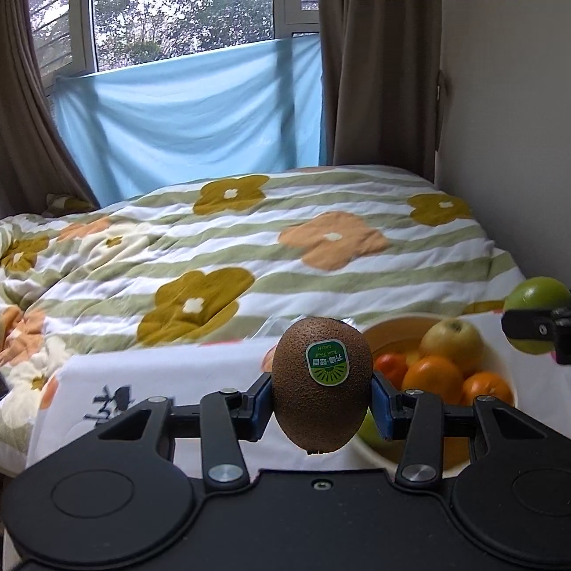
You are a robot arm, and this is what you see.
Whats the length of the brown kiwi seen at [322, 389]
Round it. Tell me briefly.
Around 2 inches, longest side.
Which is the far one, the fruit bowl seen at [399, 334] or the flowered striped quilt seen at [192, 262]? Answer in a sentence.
I'd go with the flowered striped quilt.
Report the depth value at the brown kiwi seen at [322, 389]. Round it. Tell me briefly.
Roughly 5 inches from the viewpoint.
